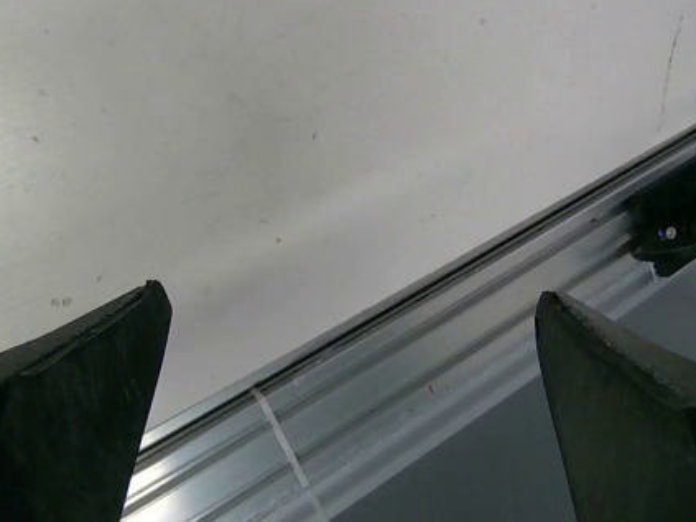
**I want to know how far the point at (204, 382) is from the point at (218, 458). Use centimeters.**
4.4 cm.

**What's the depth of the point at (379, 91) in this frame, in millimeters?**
398 mm.

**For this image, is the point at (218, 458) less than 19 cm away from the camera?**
No.

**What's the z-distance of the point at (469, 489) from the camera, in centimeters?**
43.6 cm.

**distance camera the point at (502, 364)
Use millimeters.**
442 mm.

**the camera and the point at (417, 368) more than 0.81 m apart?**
No.

